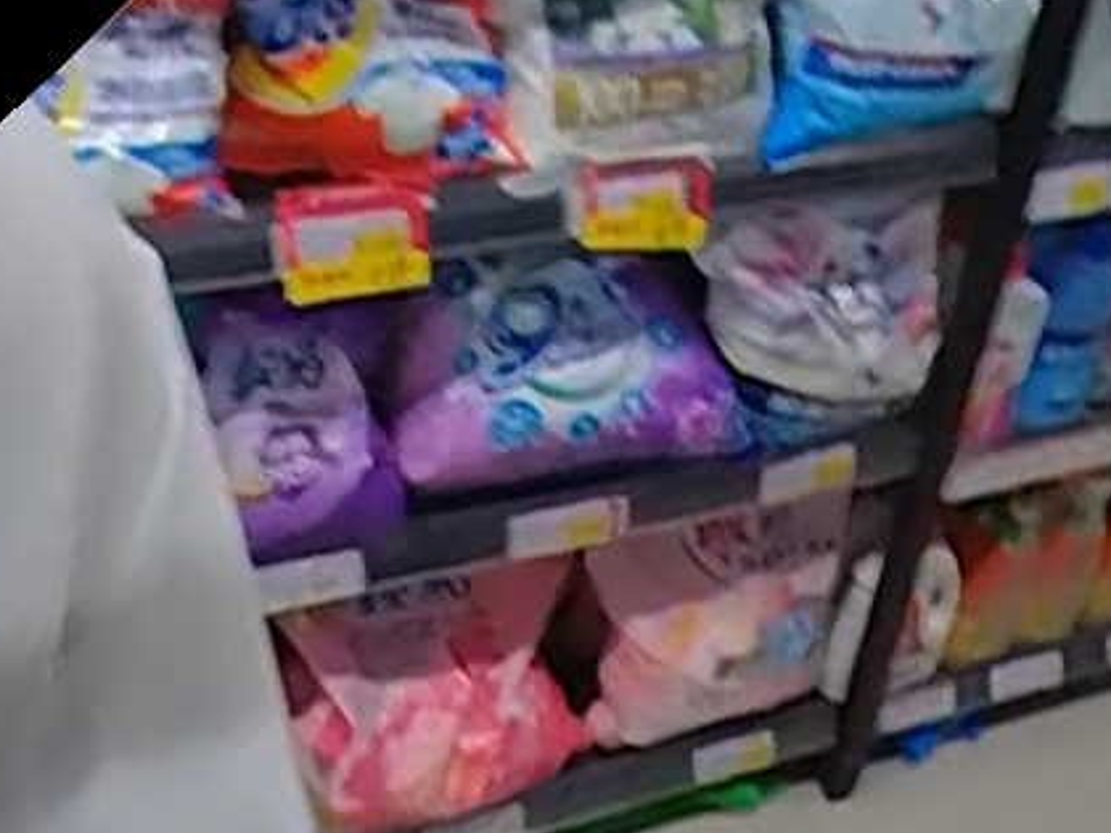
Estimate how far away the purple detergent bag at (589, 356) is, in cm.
137.4
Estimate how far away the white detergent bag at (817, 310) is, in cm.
139.6
